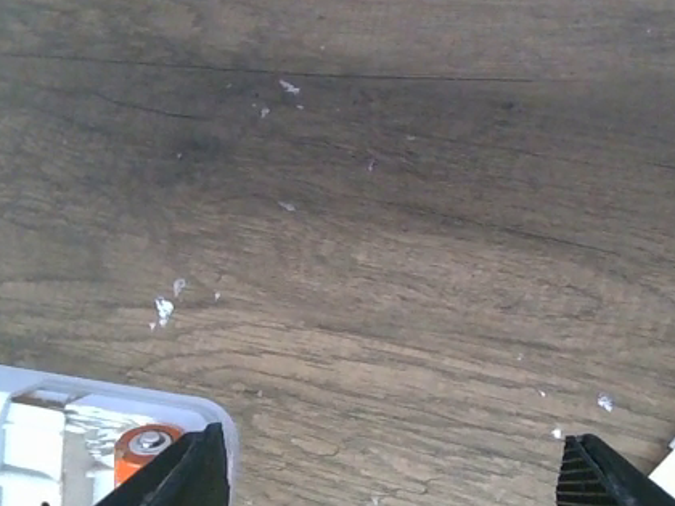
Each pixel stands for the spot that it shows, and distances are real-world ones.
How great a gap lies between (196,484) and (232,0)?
1.180 feet

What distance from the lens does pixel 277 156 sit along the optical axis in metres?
0.345

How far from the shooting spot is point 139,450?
10.4 cm

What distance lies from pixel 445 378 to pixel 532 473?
5.4 centimetres

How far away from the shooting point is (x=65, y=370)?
0.359 meters

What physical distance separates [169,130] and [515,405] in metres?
0.249

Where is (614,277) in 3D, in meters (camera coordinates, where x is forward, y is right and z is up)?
(0.263, 0.121, -0.010)

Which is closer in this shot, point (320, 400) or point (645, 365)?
point (645, 365)

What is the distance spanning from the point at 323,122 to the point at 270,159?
0.116 ft

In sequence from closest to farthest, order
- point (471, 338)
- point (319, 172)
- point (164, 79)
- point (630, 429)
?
1. point (630, 429)
2. point (471, 338)
3. point (319, 172)
4. point (164, 79)

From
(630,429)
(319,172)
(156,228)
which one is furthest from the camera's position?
(156,228)

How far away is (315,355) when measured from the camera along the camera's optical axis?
0.306 metres

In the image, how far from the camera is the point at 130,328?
350 mm

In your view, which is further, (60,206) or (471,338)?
(60,206)

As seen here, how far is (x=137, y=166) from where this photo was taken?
1.244ft

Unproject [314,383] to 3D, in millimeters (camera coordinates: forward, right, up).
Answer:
(303, -11, -62)

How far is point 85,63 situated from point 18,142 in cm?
6.7

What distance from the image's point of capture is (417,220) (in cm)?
30.4

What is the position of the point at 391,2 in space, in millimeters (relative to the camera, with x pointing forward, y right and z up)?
(344, 30, 139)

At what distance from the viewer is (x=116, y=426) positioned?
0.345ft

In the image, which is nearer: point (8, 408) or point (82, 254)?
point (8, 408)

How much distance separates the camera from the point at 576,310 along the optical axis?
10.46 inches

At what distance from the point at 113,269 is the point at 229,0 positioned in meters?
0.176
